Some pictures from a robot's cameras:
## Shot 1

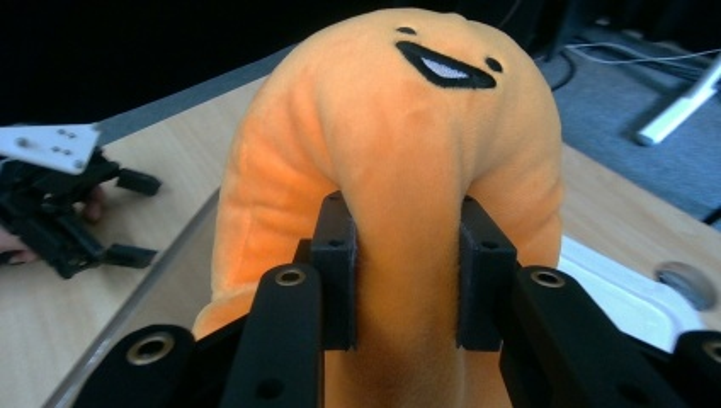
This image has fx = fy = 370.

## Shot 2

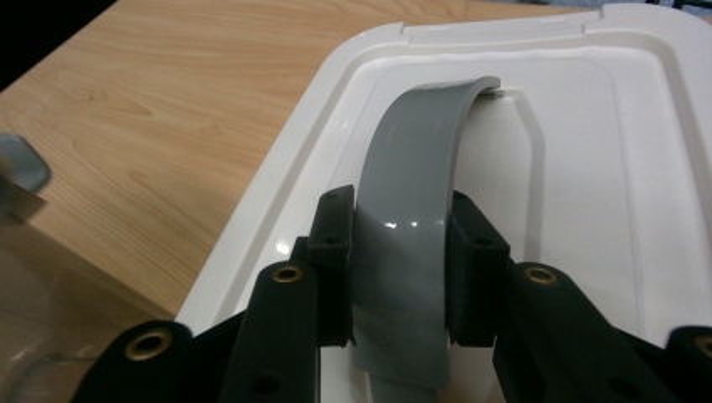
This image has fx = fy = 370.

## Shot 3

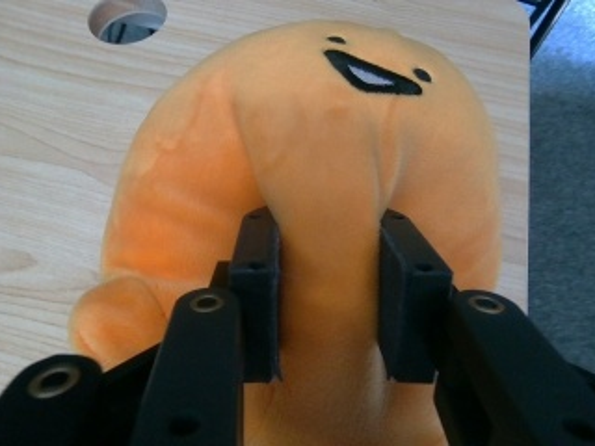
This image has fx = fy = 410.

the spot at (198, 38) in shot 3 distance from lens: 9.7in.
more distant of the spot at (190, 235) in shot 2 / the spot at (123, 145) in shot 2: The spot at (123, 145) in shot 2.
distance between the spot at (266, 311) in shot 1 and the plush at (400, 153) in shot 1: 1.7in.
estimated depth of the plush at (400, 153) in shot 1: 3.1in.
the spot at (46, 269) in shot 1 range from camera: 14.0in.
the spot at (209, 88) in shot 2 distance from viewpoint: 12.3in.
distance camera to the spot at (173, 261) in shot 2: 8.8in.
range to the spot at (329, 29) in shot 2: 12.6in.
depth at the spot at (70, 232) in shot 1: 12.1in.
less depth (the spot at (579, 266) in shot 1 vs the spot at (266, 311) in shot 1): The spot at (266, 311) in shot 1.
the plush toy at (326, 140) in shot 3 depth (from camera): 4.1in.
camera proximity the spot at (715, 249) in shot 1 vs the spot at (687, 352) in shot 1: The spot at (687, 352) in shot 1.
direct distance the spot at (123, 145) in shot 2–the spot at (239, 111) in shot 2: 4.0in.
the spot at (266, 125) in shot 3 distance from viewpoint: 4.3in.
